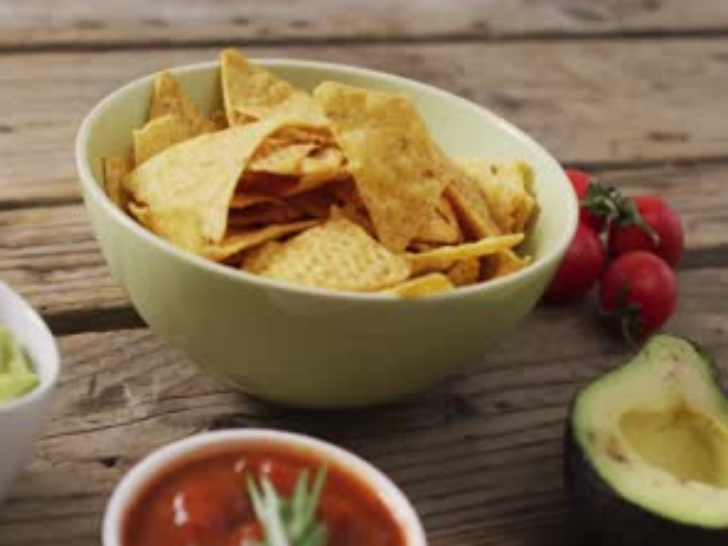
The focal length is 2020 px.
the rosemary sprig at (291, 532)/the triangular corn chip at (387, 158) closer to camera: the rosemary sprig
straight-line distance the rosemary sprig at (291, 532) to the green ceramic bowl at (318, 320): 103 millimetres
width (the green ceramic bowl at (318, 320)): 153 millimetres
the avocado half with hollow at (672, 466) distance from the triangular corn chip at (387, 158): 150 millimetres
